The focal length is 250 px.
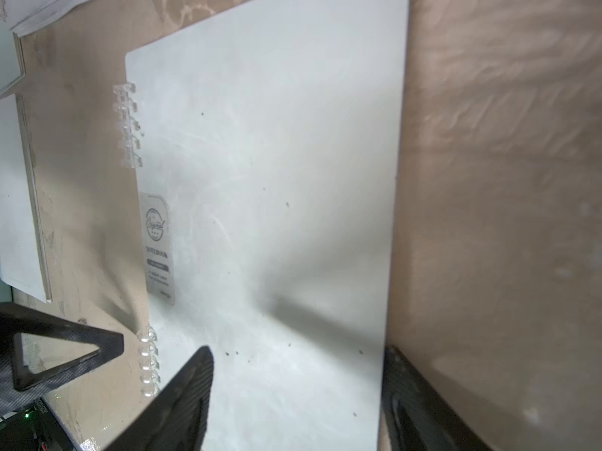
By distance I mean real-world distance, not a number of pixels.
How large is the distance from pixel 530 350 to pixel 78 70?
301 millimetres

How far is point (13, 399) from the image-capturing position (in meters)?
0.16

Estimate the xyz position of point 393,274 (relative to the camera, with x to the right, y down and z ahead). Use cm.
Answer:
(3.4, 1.7, 9.3)

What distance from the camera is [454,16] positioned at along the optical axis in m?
0.07

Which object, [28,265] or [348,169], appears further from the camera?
[28,265]

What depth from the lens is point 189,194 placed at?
13.3 centimetres

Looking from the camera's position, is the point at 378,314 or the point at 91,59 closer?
the point at 378,314

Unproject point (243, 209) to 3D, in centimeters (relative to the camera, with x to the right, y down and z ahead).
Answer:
(-2.6, -0.7, 11.6)

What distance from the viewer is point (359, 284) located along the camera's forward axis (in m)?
0.10

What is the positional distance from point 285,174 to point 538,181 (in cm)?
7.9

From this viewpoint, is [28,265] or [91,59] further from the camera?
[28,265]

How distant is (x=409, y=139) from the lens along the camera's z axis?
84 millimetres

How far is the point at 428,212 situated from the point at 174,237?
0.435ft

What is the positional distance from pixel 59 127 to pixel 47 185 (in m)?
0.07

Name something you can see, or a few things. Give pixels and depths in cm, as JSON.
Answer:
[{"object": "cover", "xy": [272, 176], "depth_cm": 10.5}]

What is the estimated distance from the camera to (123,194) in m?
0.18

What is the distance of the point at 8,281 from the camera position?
347 mm

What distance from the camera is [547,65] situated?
0.219ft
